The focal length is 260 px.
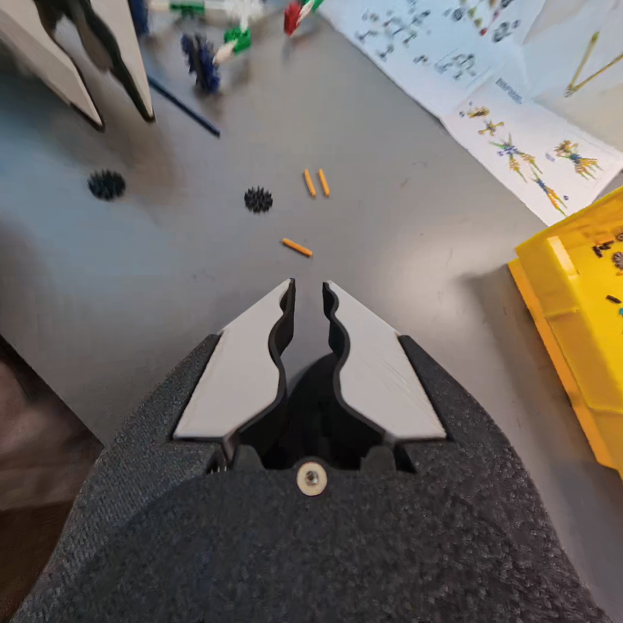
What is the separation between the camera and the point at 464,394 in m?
0.074

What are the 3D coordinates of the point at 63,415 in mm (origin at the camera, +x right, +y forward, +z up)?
(-152, 160, -64)

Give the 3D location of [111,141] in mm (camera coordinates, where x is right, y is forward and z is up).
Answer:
(-156, 203, 132)

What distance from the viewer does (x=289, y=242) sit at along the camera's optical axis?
21.0 centimetres

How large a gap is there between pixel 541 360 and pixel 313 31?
40.5 cm

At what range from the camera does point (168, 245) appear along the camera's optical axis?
19.2 cm

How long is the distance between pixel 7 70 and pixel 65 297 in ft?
0.628

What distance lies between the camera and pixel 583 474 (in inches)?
8.57

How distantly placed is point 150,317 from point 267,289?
0.082 m

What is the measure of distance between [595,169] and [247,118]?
39.7cm

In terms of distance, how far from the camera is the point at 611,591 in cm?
19.9

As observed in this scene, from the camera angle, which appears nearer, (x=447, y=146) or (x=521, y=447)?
(x=521, y=447)

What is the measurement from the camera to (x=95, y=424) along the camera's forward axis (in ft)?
0.514

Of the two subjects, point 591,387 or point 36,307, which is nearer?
point 36,307

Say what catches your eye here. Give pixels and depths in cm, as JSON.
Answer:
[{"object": "paired rods", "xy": [310, 183], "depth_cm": 22.8}, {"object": "single orange rod", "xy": [296, 247], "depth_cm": 21.0}, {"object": "yellow parts box", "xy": [573, 320], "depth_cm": 19.8}, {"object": "illustrated paper sheet", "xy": [472, 101], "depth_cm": 30.5}]

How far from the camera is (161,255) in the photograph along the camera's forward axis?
0.190 meters

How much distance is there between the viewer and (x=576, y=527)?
20.5 cm

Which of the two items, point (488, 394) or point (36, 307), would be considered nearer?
point (36, 307)
